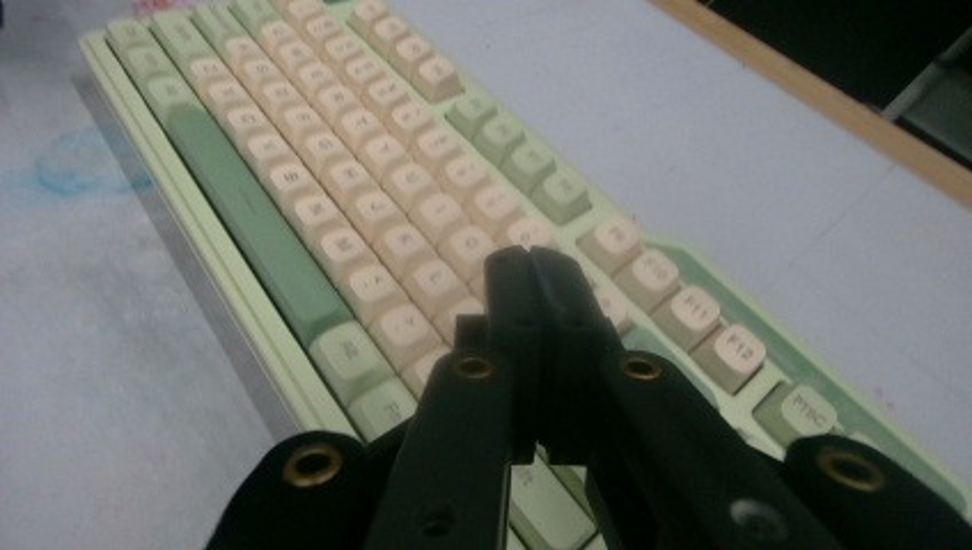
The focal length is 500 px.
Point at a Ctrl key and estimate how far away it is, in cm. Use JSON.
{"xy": [794, 413], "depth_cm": 15.3}
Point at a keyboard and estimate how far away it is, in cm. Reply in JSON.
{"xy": [349, 170], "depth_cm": 19.2}
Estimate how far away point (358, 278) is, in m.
0.16
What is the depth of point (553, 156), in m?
0.20
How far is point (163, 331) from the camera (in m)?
0.17
